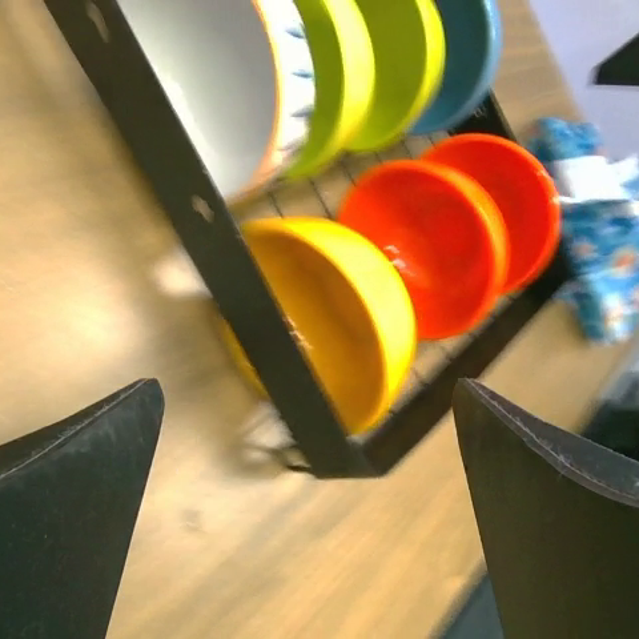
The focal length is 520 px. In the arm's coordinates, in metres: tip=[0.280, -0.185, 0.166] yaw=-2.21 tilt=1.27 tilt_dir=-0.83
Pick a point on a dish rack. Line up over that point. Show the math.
Dish rack: pixel (95, 29)
Where the gripper would land: (170, 445)
Error right in the picture ≈ -0.070 m
Error up in the picture ≈ 0.176 m
Picture right, in the arm's axes = (cos(yaw), sin(yaw)) = (cos(-2.21), sin(-2.21)) = (-0.597, -0.803)
Picture up, in the arm's axes = (-sin(yaw), cos(yaw)) = (0.803, -0.597)
Move = error right × picture right + error up × picture up = -0.070 × (-0.597, -0.803) + 0.176 × (0.803, -0.597) = (0.183, -0.049) m
Target = tip + move = (0.280, -0.185) + (0.183, -0.049) = (0.463, -0.234) m
Length of the move = √(0.183² + (-0.049)²) = 0.189 m
Already lined up (within 0.02 m)? 0.189 ≥ 0.02, so no
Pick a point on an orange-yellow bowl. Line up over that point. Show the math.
Orange-yellow bowl: pixel (341, 293)
Where the gripper would land: (170, 445)
Error right in the picture ≈ 0.048 m
Error up in the picture ≈ 0.062 m
Picture right, in the arm's axes = (cos(yaw), sin(yaw)) = (cos(-2.21), sin(-2.21)) = (-0.597, -0.803)
Picture up, in the arm's axes = (-sin(yaw), cos(yaw)) = (0.803, -0.597)
Move = error right × picture right + error up × picture up = 0.048 × (-0.597, -0.803) + 0.062 × (0.803, -0.597) = (0.021, -0.076) m
Target = tip + move = (0.280, -0.185) + (0.021, -0.076) = (0.301, -0.261) m
Length of the move = √(0.021² + (-0.076)²) = 0.079 m
Already lined up (within 0.02 m)? 0.079 ≥ 0.02, so no
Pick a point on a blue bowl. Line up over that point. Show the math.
Blue bowl: pixel (471, 20)
Where the gripper would land: (170, 445)
Error right in the picture ≈ 0.138 m
Error up in the picture ≈ 0.264 m
Picture right, in the arm's axes = (cos(yaw), sin(yaw)) = (cos(-2.21), sin(-2.21)) = (-0.597, -0.803)
Picture up, in the arm's axes = (-sin(yaw), cos(yaw)) = (0.803, -0.597)
Move = error right × picture right + error up × picture up = 0.138 × (-0.597, -0.803) + 0.264 × (0.803, -0.597) = (0.130, -0.268) m
Target = tip + move = (0.280, -0.185) + (0.130, -0.268) = (0.410, -0.453) m
Length of the move = √(0.130² + (-0.268)²) = 0.298 m
Already lined up (within 0.02 m)? 0.298 ≥ 0.02, so no
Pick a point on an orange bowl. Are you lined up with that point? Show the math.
Orange bowl: pixel (433, 220)
Where the gripper would land: (170, 445)
Error right in the picture ≈ 0.134 m
Error up in the picture ≈ 0.140 m
Picture right, in the arm's axes = (cos(yaw), sin(yaw)) = (cos(-2.21), sin(-2.21)) = (-0.597, -0.803)
Picture up, in the arm's axes = (-sin(yaw), cos(yaw)) = (0.803, -0.597)
Move = error right × picture right + error up × picture up = 0.134 × (-0.597, -0.803) + 0.140 × (0.803, -0.597) = (0.032, -0.191) m
Target = tip + move = (0.280, -0.185) + (0.032, -0.191) = (0.312, -0.376) m
Length of the move = √(0.032² + (-0.191)²) = 0.194 m
Lined up (within 0.02 m)? 0.194 ≥ 0.02, so no
